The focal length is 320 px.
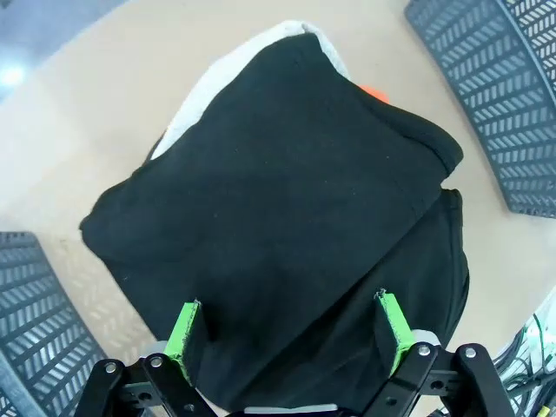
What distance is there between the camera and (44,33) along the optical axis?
0.809ft

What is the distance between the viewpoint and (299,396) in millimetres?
136

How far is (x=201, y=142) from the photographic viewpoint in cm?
13.6

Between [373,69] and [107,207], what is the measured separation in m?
0.27

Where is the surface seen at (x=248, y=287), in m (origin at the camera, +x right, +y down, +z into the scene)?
(-0.012, 0.034, 0.133)

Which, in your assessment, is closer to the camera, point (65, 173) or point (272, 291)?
point (272, 291)

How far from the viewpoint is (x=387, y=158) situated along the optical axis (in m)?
0.13

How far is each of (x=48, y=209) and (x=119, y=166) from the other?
0.09 m

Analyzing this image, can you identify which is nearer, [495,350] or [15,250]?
[15,250]

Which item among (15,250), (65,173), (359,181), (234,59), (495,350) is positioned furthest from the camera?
(495,350)

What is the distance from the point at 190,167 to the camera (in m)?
0.13

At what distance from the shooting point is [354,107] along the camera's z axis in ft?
0.46

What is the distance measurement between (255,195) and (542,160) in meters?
0.27

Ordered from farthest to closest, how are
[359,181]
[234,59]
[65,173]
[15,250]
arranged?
1. [65,173]
2. [15,250]
3. [234,59]
4. [359,181]

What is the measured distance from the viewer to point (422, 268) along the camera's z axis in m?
0.14

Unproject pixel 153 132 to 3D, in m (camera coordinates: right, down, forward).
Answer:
(-0.111, -0.069, 0.264)

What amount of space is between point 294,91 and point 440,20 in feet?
0.74

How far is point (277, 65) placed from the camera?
0.469 ft

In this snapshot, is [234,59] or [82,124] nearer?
[234,59]

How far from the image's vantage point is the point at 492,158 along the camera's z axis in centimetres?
29.1

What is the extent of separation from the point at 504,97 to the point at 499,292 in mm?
229

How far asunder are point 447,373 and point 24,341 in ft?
0.85

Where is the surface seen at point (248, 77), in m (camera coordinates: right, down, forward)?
(-0.013, -0.063, 0.143)
